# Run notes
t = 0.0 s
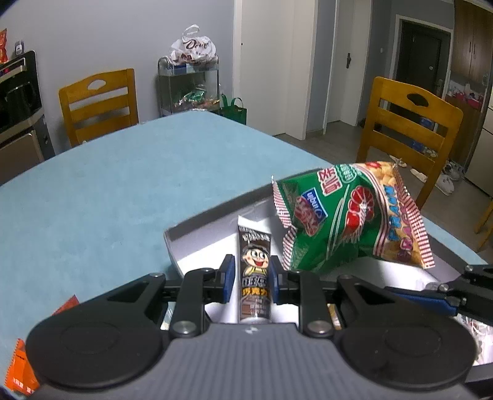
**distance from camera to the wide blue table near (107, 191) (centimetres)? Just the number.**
29.0

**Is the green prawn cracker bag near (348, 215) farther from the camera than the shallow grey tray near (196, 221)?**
No

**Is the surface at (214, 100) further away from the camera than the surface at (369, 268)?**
Yes

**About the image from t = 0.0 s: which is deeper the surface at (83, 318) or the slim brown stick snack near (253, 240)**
slim brown stick snack near (253, 240)

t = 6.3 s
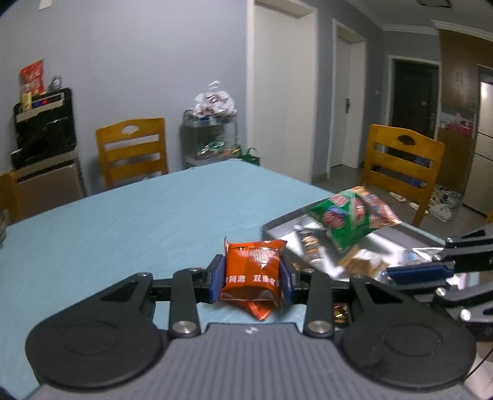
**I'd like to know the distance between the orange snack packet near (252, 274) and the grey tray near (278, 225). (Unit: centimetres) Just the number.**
23.9

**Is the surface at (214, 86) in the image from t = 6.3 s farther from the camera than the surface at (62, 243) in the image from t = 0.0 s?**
Yes

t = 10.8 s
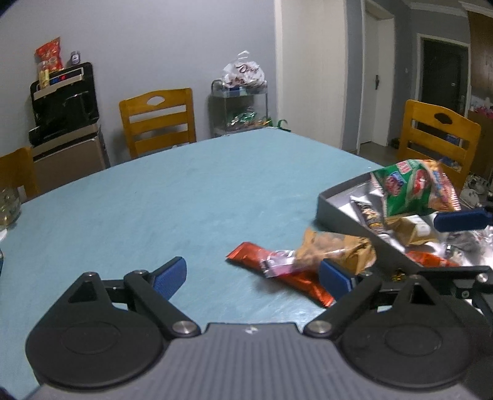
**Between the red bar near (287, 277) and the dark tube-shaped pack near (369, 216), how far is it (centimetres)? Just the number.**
14.7

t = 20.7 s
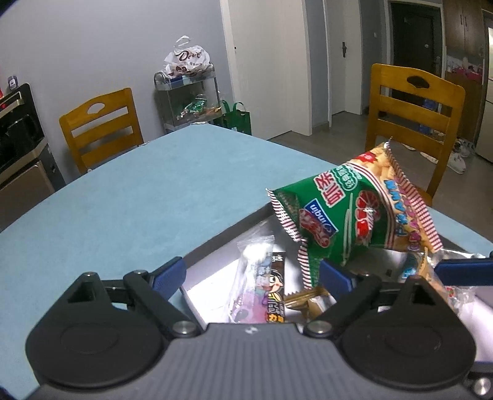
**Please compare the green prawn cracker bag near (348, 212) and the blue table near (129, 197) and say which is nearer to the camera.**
green prawn cracker bag

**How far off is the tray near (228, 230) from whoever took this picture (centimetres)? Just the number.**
20.6

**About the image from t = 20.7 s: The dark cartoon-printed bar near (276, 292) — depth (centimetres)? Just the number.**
16.2

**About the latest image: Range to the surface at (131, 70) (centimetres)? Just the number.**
103.5

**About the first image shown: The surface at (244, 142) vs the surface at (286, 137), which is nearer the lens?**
surface at (244, 142)

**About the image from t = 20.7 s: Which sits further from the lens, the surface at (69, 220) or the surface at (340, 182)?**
surface at (69, 220)

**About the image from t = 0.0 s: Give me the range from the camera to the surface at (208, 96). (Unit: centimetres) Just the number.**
131.3

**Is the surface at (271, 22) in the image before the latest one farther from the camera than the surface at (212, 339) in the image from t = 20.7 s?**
Yes

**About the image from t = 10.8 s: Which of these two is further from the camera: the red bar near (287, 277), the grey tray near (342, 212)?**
grey tray

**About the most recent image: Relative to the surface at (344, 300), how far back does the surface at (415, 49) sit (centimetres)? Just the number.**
214.0

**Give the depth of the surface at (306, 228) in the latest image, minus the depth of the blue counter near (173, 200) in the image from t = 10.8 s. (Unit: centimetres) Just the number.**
-19.4

